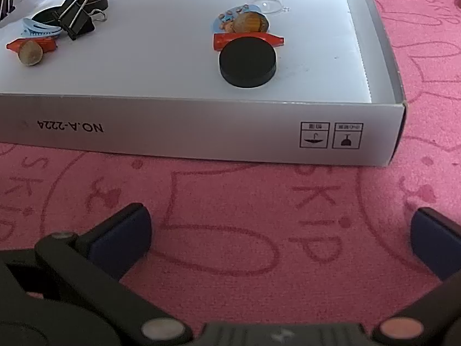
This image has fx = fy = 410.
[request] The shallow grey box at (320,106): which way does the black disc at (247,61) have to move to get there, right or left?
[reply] right
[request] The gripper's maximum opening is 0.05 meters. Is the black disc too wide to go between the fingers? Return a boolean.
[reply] False
